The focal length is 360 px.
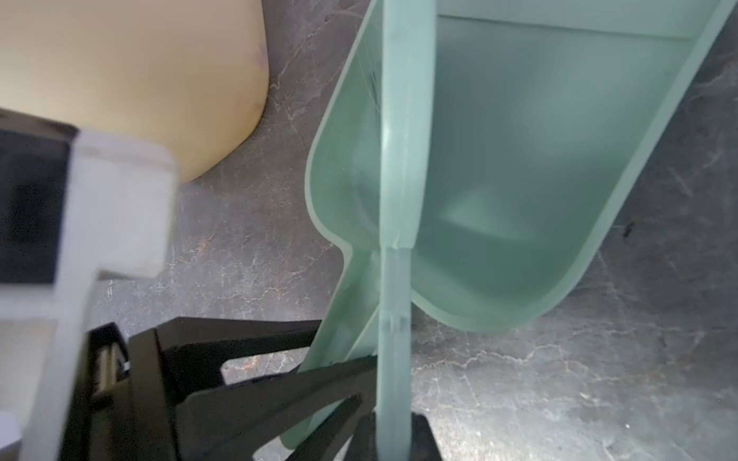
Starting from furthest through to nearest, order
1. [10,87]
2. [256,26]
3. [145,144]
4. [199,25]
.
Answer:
[256,26] > [199,25] > [10,87] > [145,144]

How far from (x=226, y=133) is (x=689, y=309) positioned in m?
0.27

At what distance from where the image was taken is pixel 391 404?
0.247 feet

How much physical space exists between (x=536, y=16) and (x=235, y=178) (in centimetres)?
23.4

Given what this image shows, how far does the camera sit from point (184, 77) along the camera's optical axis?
0.22 meters

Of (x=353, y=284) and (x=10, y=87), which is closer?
(x=353, y=284)

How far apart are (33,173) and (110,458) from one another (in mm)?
72

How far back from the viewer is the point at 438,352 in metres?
0.17

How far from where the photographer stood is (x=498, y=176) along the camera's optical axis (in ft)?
0.48

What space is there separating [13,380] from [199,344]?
0.06 metres

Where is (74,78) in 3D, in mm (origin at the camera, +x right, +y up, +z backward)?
(-147, 71, -189)

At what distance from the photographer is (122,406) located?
11.2cm

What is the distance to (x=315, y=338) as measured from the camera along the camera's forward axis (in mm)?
158

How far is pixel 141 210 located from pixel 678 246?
157 mm

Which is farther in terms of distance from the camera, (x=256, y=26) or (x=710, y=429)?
(x=256, y=26)

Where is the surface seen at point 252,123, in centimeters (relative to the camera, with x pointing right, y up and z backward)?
(-8.4, 7.4, -26.7)

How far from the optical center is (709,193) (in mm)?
106

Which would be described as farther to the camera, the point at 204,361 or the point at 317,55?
the point at 317,55

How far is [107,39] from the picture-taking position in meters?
0.19

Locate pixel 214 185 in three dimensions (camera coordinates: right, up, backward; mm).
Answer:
(-130, 36, -314)

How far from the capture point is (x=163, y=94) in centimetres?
21.9

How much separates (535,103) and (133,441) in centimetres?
17.0

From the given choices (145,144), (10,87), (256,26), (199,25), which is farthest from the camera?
(256,26)
